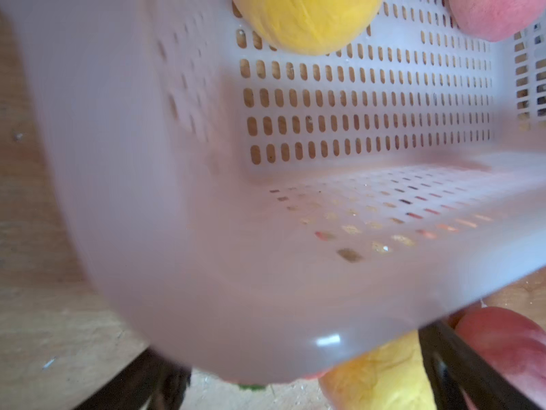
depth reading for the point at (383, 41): 6.4 in
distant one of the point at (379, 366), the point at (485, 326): The point at (485, 326)
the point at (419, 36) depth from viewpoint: 6.8 in
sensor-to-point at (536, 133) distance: 7.5 in
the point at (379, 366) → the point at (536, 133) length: 10.0 in
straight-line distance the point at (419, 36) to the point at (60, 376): 12.1 in
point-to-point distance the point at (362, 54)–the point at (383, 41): 1.0 in
